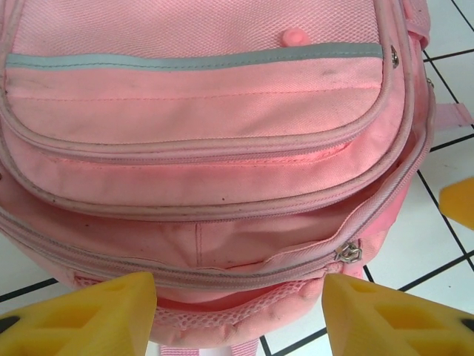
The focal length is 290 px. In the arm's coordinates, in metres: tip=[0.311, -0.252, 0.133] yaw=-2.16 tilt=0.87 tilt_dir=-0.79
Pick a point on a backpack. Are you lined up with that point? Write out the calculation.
Backpack: at (229, 148)
Going straight down, the gripper lands at: (216, 290)
Offset right in the picture ≈ 0.003 m
Offset up in the picture ≈ 0.066 m
Picture right, in the arm's axes = (cos(yaw), sin(yaw)) = (cos(-2.16), sin(-2.16)) = (-0.556, -0.831)
Picture up, in the arm's axes = (-sin(yaw), cos(yaw)) = (0.831, -0.556)
Move = offset right * picture right + offset up * picture up = 0.003 * (-0.556, -0.831) + 0.066 * (0.831, -0.556) = (0.053, -0.039) m
Goal = tip + move = (0.311, -0.252) + (0.053, -0.039) = (0.364, -0.291) m
Distance to move = sqrt(0.053^2 + (-0.039)^2) = 0.066 m
Lined up (within 0.02 m)? 0.066 >= 0.02, so no
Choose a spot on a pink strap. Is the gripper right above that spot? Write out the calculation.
Pink strap: at (452, 115)
Going straight down, the gripper lands at: (216, 290)
Offset right in the picture ≈ 0.263 m
Offset up in the picture ≈ 0.178 m
Picture right, in the arm's axes = (cos(yaw), sin(yaw)) = (cos(-2.16), sin(-2.16)) = (-0.556, -0.831)
Picture up, in the arm's axes = (-sin(yaw), cos(yaw)) = (0.831, -0.556)
Move = offset right * picture right + offset up * picture up = 0.263 * (-0.556, -0.831) + 0.178 * (0.831, -0.556) = (0.002, -0.318) m
Goal = tip + move = (0.311, -0.252) + (0.002, -0.318) = (0.313, -0.570) m
Distance to move = sqrt(0.002^2 + (-0.318)^2) = 0.318 m
Lined up (within 0.02 m)? 0.318 >= 0.02, so no
